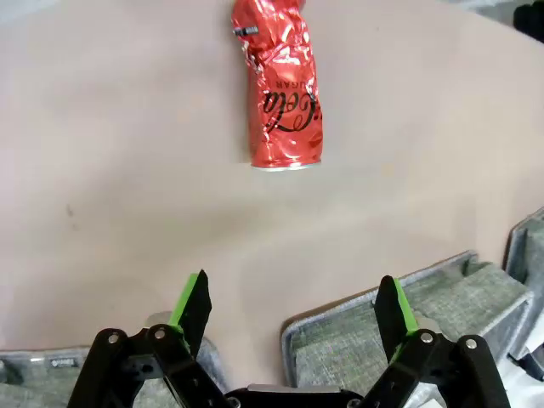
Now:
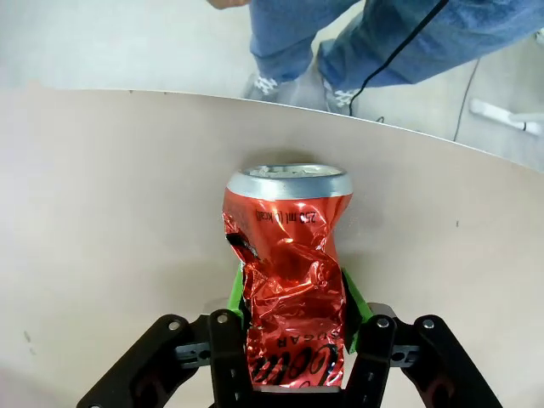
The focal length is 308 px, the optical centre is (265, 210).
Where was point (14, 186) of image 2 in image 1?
[65, 45]
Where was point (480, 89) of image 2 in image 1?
out of view
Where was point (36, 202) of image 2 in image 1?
[83, 50]
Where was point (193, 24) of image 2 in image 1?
out of view
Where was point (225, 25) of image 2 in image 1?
out of view
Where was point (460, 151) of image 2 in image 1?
out of view
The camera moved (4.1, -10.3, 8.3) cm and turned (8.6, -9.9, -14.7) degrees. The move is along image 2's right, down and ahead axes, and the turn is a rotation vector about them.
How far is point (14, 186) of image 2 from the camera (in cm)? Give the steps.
In image 1: (65, 45)
Lens distortion: too large to triangulate
Estimated depth ≈ 11.1 cm
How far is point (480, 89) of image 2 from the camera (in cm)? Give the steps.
In image 1: out of view, so can't triangulate
Estimated depth ≈ 86.9 cm
